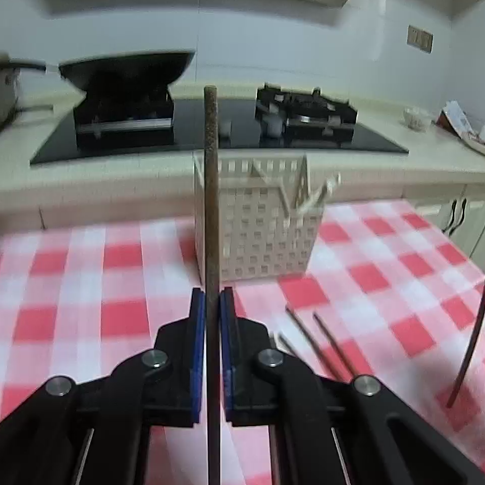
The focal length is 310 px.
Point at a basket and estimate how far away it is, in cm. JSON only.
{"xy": [271, 216], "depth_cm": 33.9}
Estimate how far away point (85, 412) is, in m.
0.06
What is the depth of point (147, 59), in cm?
50.3
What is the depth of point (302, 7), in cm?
85.1
